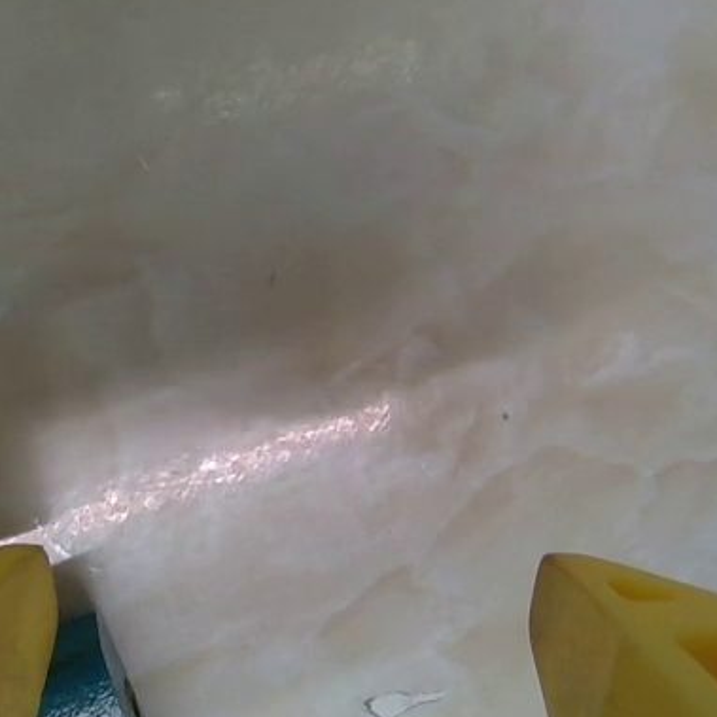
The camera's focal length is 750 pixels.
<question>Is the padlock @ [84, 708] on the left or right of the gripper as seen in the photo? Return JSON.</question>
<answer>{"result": "left"}</answer>
